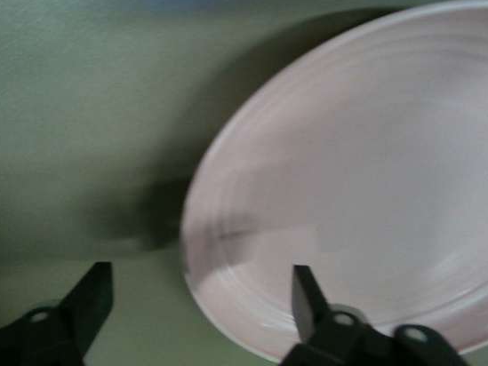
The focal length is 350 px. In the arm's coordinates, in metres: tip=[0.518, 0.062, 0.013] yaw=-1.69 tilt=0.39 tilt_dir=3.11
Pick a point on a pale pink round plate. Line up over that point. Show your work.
Pale pink round plate: pixel (358, 171)
Spot straight below the gripper: (202, 286)
Gap right in the picture: about 0.072 m
Gap up in the picture: about 0.053 m
Picture right, in the arm's axes = (cos(yaw), sin(yaw)) = (cos(-1.69), sin(-1.69)) = (-0.119, -0.993)
Picture up, in the arm's axes = (-sin(yaw), cos(yaw)) = (0.993, -0.119)
Move = gap right * picture right + gap up * picture up = 0.072 * (-0.119, -0.993) + 0.053 * (0.993, -0.119) = (0.044, -0.078) m
Target = tip + move = (0.518, 0.062) + (0.044, -0.078) = (0.562, -0.016) m
Length of the move = sqrt(0.044^2 + (-0.078)^2) = 0.090 m
Lined up before moving (within 0.02 m)? 0.090 >= 0.02, so no
